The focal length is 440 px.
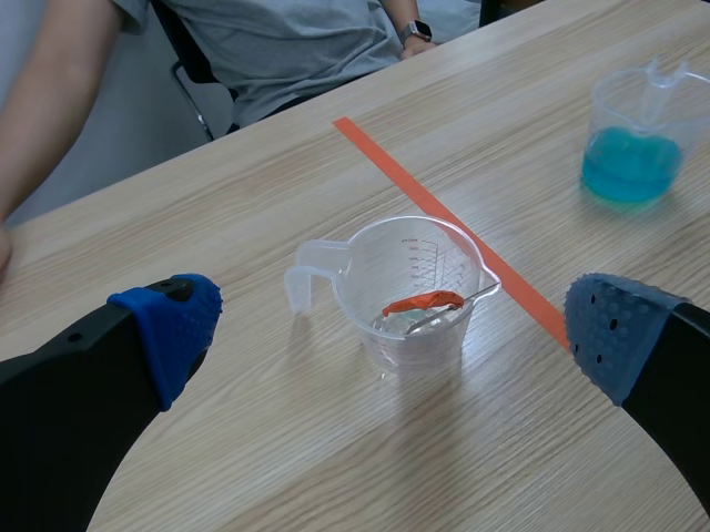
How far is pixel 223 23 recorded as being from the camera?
75.7cm

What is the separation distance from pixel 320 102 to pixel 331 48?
0.304 metres

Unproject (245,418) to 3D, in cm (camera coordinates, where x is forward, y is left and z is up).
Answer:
(31.5, 8.2, -10.4)

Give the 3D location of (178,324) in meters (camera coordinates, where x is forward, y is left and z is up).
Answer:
(0.094, 0.039, -0.011)

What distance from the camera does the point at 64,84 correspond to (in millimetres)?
530

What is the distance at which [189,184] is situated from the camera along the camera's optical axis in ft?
1.582

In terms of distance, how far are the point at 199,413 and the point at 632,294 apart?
30.9 cm

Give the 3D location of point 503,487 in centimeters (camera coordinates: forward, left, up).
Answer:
(27.0, -9.0, -13.3)

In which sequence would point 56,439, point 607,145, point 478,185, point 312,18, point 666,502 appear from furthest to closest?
point 312,18
point 478,185
point 607,145
point 666,502
point 56,439

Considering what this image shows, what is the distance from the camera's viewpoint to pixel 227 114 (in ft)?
3.156

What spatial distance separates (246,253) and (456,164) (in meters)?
0.230

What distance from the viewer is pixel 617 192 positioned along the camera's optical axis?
1.250 feet

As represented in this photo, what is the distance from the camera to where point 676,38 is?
0.540m

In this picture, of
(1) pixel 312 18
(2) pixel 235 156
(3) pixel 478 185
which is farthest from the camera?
(1) pixel 312 18

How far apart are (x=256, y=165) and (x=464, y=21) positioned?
1.819 m

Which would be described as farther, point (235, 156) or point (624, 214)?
point (235, 156)

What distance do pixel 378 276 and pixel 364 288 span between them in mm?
15

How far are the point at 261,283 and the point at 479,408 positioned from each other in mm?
209

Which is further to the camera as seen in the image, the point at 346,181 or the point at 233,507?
the point at 346,181

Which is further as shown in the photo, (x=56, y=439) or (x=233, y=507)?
(x=233, y=507)

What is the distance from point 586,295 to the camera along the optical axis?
99mm

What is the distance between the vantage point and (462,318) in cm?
25.5

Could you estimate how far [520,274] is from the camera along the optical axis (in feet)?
1.187
